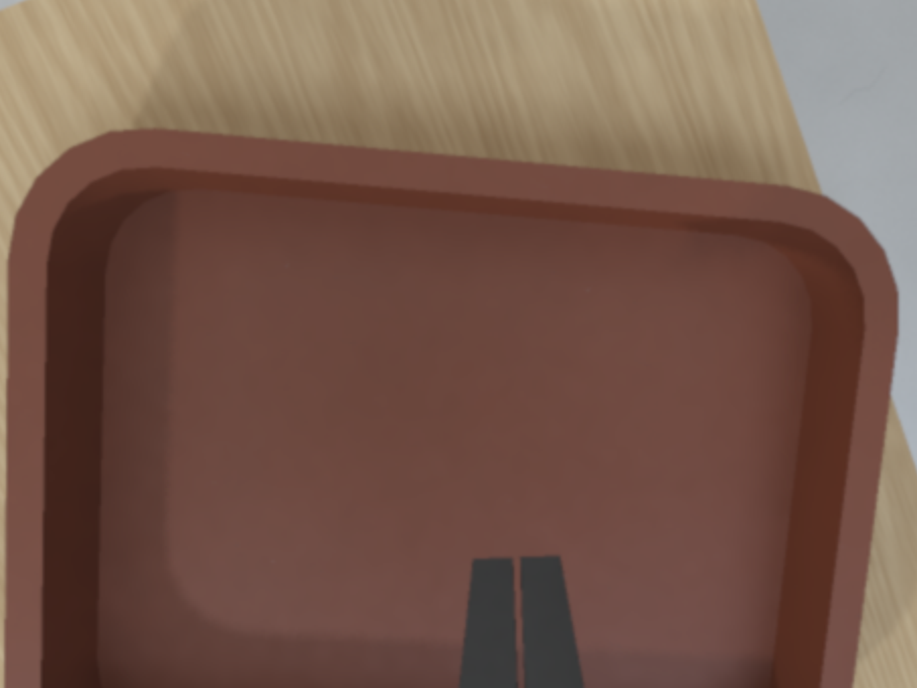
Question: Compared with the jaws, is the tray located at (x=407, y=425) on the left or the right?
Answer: left

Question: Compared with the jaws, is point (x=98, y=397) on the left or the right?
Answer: left

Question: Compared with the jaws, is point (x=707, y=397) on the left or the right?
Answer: right

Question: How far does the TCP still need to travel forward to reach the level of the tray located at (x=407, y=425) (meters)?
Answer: 0.054 m

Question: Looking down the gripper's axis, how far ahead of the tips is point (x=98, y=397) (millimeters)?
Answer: 54 mm

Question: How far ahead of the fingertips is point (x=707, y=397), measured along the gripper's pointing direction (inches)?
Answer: 2.3 in

